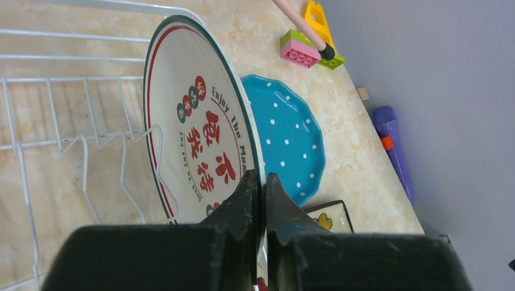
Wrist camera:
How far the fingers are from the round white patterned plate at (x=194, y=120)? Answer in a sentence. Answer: The gap between the jaw tips and the round white patterned plate at (x=194, y=120) is about 7.9 cm.
